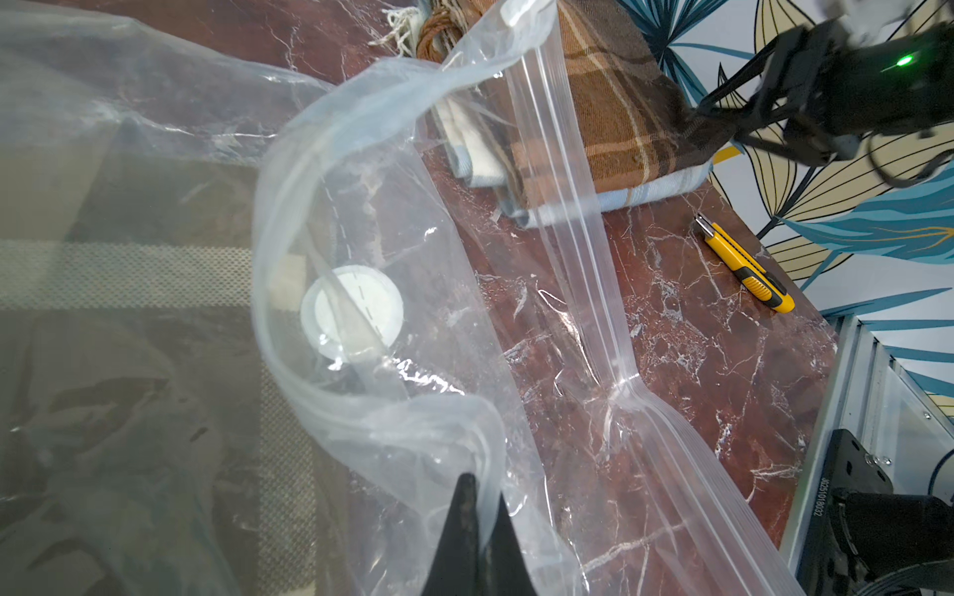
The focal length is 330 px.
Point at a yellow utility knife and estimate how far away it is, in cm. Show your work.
Location: (750, 271)
Edge pixels: (696, 223), (790, 310)
Size in pixels = sqrt((790 - 696)^2 + (310 - 223)^2) = 128 px
Physical size: about 14.9 cm
Distance = focal length * physical size / size in pixels = 330 * 14.9 / 128 = 38.4 cm
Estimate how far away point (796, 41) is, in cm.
26.3
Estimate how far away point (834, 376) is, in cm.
41.5
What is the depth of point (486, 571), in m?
0.064
